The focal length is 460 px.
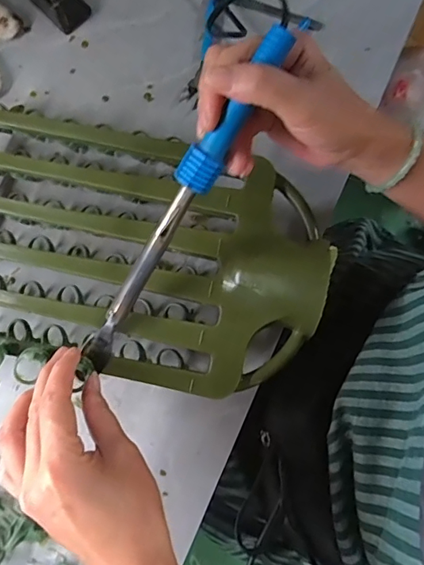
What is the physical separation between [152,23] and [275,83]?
0.28 meters

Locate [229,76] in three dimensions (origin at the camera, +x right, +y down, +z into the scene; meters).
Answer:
(0.010, -0.119, 0.257)

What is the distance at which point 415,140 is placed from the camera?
0.31m

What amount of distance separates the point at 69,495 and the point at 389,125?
0.31 metres

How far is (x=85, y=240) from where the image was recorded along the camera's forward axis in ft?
1.41

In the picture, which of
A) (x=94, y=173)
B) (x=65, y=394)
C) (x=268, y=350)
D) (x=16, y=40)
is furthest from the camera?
(x=16, y=40)

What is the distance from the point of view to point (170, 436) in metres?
0.41

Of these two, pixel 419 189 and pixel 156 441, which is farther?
pixel 156 441

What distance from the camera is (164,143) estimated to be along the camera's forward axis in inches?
15.09

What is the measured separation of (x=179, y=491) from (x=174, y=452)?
0.03 m

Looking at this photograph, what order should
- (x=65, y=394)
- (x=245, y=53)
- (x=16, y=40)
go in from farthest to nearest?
(x=16, y=40) → (x=65, y=394) → (x=245, y=53)

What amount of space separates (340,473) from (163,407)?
0.16 metres

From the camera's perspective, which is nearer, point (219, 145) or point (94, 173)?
point (219, 145)

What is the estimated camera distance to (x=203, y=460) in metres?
0.41

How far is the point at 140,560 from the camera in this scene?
0.27 metres

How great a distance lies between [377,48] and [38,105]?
34.6cm

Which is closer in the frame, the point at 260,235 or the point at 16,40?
the point at 260,235

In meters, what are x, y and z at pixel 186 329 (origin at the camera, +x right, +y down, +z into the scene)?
(-0.020, 0.036, 0.364)

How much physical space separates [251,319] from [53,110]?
29.2 cm

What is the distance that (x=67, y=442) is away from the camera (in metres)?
0.28

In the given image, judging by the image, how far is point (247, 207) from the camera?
376 mm

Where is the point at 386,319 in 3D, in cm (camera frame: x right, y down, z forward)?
(15.2, 3.1, 39.8)

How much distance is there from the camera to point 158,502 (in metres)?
0.29
